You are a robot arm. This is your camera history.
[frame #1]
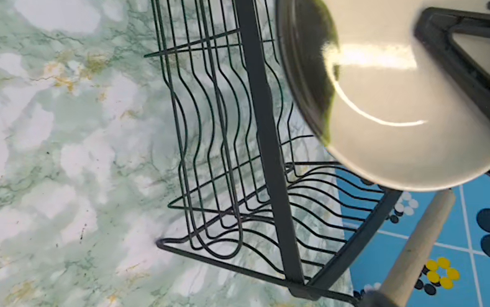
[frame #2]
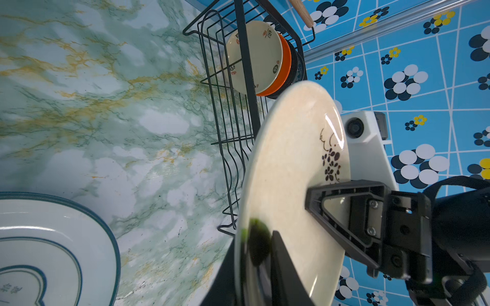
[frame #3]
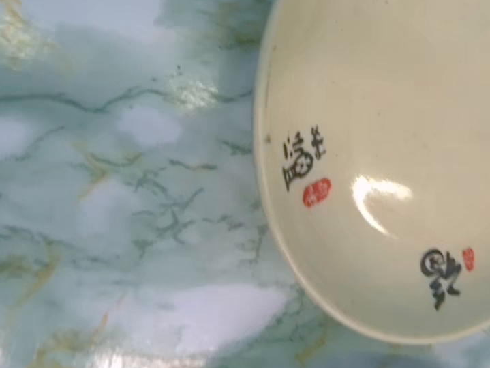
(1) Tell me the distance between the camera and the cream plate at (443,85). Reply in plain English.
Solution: Looking through the camera, the cream plate at (443,85) is about 16.0 centimetres away.
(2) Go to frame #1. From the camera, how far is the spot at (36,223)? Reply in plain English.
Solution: The distance from the camera to the spot at (36,223) is 30.7 centimetres.
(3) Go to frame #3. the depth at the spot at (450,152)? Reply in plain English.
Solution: Relative to the camera, the spot at (450,152) sits at a depth of 16.9 centimetres.
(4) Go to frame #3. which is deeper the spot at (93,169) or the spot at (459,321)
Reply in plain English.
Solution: Given the spot at (93,169) and the spot at (459,321), the farther one from the lens is the spot at (459,321).
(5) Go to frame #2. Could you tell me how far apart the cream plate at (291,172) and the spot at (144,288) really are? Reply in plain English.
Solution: Measured in 3D, the distance from the cream plate at (291,172) to the spot at (144,288) is 28.7 centimetres.
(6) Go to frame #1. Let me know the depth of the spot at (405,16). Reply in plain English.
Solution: The range from the camera to the spot at (405,16) is 21.9 centimetres.
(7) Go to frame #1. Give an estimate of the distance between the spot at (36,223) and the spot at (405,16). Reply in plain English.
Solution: The real-world distance between the spot at (36,223) and the spot at (405,16) is approximately 27.6 centimetres.
